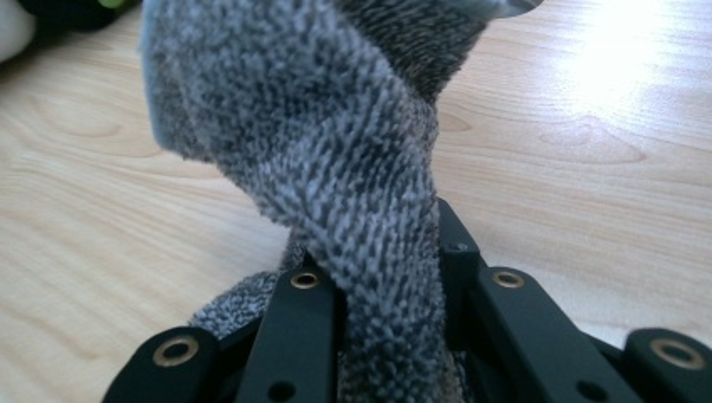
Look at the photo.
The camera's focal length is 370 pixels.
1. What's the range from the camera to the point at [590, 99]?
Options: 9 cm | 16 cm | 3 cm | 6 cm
16 cm
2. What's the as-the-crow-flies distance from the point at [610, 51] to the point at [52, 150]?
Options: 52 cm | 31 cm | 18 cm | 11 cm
31 cm
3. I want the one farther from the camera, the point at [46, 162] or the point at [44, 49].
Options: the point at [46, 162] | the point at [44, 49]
the point at [44, 49]
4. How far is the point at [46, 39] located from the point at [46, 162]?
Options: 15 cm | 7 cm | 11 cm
15 cm
